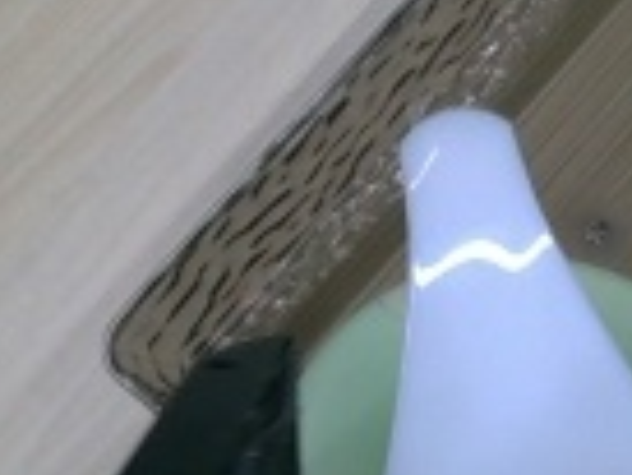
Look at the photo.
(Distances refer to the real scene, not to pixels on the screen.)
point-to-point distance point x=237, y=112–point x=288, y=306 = 7.2 cm
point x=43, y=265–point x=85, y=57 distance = 7.6 cm
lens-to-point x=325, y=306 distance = 34.3 cm
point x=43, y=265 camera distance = 36.6 cm
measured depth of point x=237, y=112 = 36.5 cm
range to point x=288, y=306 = 34.5 cm
